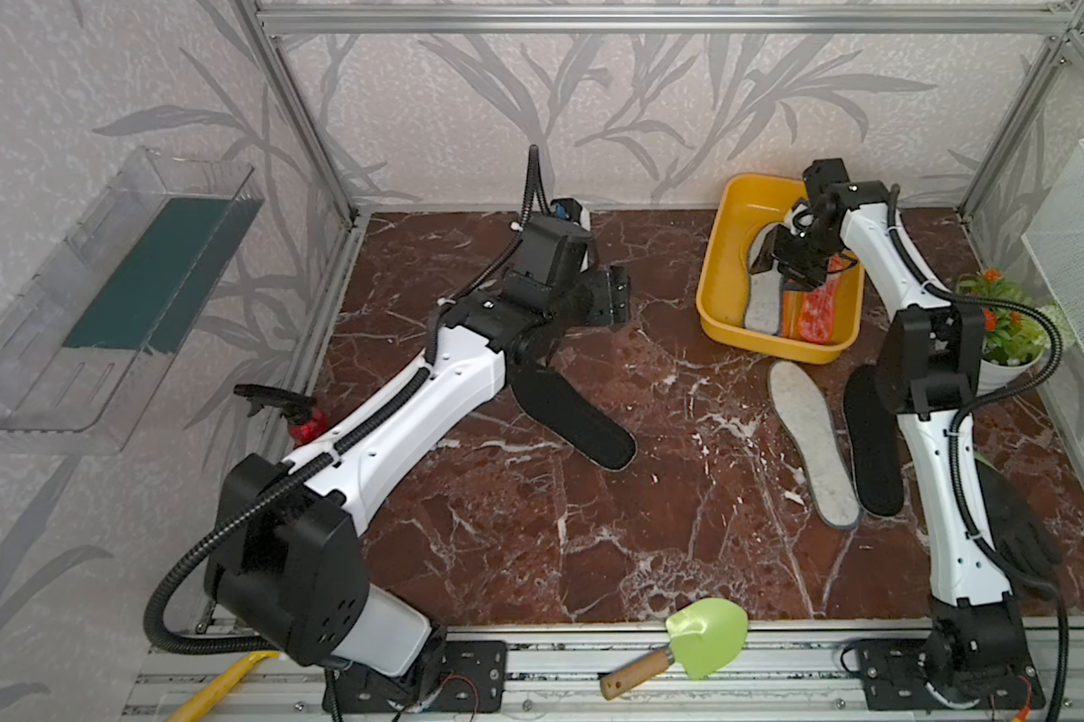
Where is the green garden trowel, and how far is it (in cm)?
(708, 637), 77.7 cm
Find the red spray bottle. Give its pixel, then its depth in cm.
(259, 397), 80.1 cm
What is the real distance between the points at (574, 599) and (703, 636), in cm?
16.2
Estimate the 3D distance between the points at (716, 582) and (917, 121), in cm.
81.3
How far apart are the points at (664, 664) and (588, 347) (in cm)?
45.2
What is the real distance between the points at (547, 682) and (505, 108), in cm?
82.9
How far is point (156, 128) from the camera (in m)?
0.791
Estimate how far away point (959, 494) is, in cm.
68.6
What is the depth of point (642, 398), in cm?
98.3
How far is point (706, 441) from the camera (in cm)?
93.4
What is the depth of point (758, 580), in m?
0.821
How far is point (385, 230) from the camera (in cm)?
120.1
